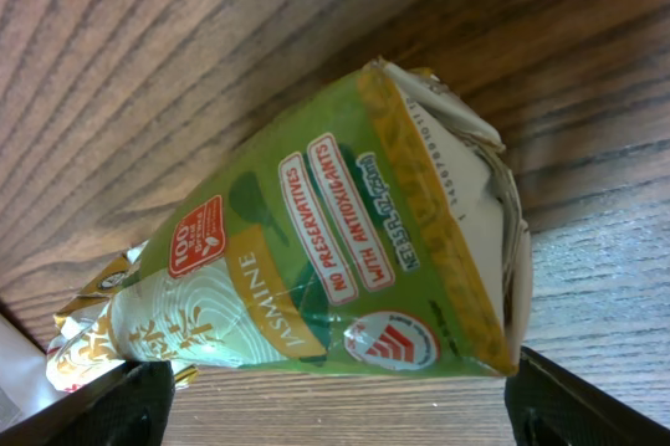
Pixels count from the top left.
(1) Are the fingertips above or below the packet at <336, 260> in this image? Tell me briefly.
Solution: In the image, the fingertips are below the packet at <336, 260>.
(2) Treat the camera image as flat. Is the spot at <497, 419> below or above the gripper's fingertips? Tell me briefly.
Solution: The spot at <497, 419> appears below the gripper's fingertips in the camera image.
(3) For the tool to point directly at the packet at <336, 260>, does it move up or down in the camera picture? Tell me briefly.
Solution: Up, in the image.
